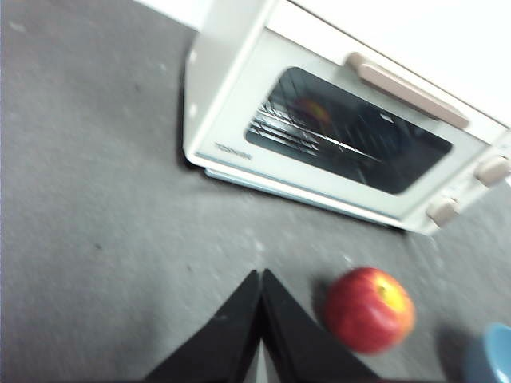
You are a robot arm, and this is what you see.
Horizontally, the beige bar handle falls on this side of the gripper in the photo: right
The horizontal direction the bowl at (x=487, y=365) must move in the image to reach the apple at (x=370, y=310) is left.
Toward the beige bar handle, the bowl at (x=487, y=365) must move in the image in this vertical direction: up.
the on-screen vertical direction for getting the beige bar handle to the apple is down
